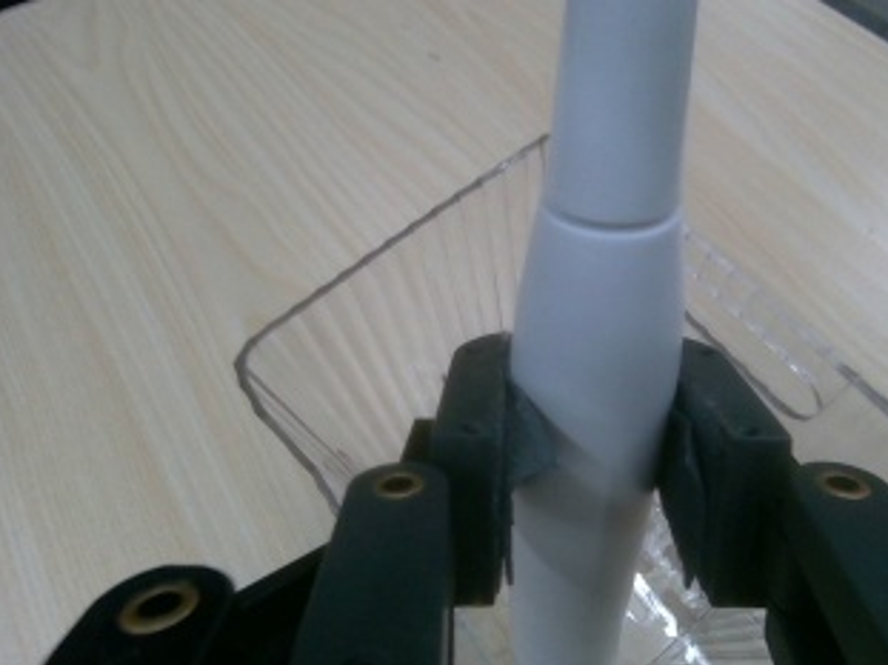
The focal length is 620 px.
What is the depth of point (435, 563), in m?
0.057
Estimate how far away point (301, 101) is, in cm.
32.0
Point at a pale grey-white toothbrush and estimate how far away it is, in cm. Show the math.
Location: (603, 306)
Edges: (512, 338), (680, 345)
Apparent size = √((680 - 512)² + (345 - 338)²) = 168 px
Physical size ≈ 2.3 cm
Distance = focal length × physical size / apparent size = 620 × 2.3 / 168 = 8.5 cm
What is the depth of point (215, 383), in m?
0.241
